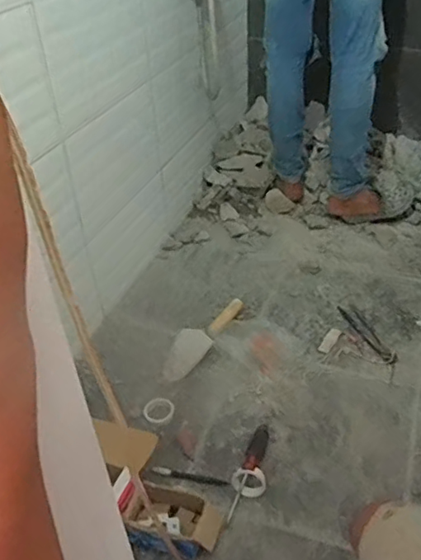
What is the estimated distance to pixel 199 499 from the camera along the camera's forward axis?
0.958 m

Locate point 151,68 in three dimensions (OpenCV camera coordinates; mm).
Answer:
(-150, -540, 1427)

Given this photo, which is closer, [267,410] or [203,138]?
[267,410]

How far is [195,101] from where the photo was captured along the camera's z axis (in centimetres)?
170.1

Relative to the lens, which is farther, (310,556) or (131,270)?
(131,270)

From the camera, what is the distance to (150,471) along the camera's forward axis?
1015 mm

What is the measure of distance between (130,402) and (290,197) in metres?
0.888

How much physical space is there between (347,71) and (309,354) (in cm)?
77.3

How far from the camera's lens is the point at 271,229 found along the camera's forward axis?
1681 mm

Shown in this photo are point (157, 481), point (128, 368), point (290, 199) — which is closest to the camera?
point (157, 481)

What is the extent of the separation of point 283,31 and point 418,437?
1135 mm

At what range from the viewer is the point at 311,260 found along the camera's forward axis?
1.558 meters

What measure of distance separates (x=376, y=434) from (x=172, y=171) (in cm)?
98.9

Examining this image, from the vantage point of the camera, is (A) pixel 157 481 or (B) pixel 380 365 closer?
(A) pixel 157 481

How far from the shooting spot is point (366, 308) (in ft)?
4.447

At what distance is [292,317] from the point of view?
135.1 centimetres

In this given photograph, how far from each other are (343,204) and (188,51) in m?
0.631

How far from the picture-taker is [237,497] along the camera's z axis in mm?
970

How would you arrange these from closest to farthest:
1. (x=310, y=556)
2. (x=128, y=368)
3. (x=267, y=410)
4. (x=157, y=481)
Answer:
1. (x=310, y=556)
2. (x=157, y=481)
3. (x=267, y=410)
4. (x=128, y=368)

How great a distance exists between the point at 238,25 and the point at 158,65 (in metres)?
0.587

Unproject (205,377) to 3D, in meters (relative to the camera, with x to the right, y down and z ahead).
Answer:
(-0.010, 0.217, 1.221)

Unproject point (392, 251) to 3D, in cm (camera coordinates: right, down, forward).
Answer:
(52.1, -8.3, 155.3)

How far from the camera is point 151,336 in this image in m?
1.334
